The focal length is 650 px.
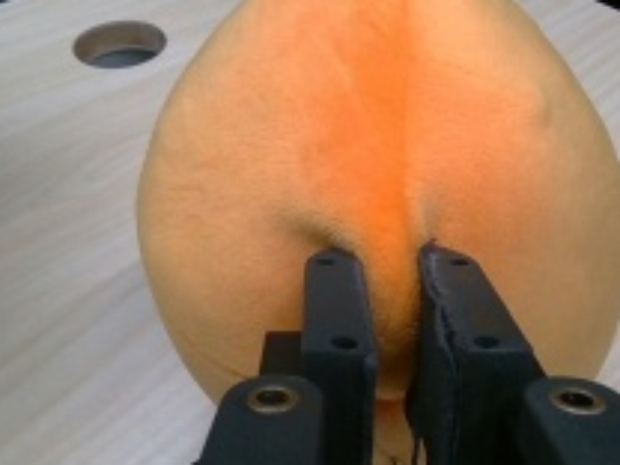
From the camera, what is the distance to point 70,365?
0.218 m

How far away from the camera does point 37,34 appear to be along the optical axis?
363 millimetres

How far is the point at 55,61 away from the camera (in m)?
0.345

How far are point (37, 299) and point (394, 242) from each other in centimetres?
17.8

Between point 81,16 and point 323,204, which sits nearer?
point 323,204

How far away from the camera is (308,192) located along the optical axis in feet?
0.333

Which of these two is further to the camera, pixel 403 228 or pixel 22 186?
pixel 22 186

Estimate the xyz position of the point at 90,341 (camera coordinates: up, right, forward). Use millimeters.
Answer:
(-38, -76, 225)

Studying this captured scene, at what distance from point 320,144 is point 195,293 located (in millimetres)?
34

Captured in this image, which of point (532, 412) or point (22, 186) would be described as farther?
point (22, 186)

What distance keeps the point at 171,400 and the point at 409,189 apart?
0.136 metres

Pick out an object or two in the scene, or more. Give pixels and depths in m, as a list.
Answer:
- orange plush toy (386, 135): 0.106 m

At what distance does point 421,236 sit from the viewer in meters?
0.104

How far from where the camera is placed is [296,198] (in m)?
0.102

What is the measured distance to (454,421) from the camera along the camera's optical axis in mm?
76

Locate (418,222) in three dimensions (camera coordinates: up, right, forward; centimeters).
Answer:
(0.2, 1.8, 10.4)

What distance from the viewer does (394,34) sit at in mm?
110

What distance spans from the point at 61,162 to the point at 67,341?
9.8 cm
